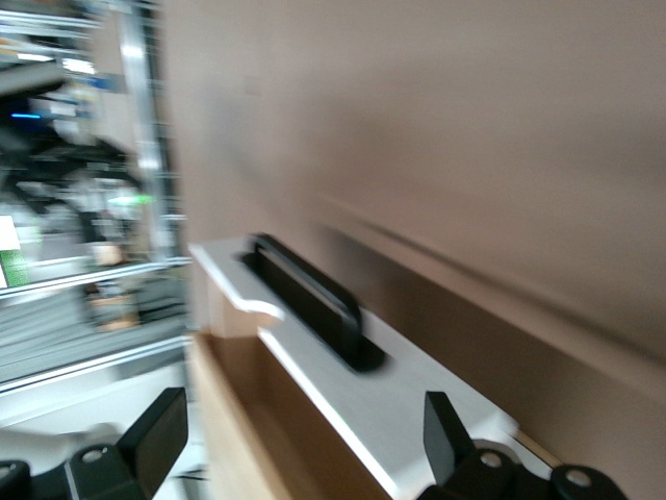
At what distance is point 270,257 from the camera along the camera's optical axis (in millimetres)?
368

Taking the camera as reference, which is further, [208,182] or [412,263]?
[208,182]

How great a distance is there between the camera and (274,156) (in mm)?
634

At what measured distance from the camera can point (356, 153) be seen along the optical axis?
18.00 inches

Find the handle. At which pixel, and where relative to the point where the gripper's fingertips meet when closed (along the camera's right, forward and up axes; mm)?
(309, 303), offset (-10, 154, 19)

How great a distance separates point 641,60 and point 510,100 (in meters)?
0.081

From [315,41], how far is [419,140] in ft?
0.691

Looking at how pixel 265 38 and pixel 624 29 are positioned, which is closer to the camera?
pixel 624 29

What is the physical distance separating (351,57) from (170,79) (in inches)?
32.17

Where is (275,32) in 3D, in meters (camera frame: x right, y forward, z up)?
(-0.084, 0.559, 0.306)

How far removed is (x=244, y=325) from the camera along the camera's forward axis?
0.444m

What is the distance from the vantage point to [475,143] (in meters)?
0.324

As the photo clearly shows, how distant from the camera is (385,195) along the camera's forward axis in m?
0.429

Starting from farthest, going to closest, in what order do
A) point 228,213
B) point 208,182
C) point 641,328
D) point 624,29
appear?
1. point 208,182
2. point 228,213
3. point 641,328
4. point 624,29

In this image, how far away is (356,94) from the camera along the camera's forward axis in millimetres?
437

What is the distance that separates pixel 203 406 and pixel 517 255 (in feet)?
1.143

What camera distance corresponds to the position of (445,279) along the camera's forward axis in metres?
0.380

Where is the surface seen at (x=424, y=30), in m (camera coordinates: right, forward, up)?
(0.076, 0.344, 0.190)
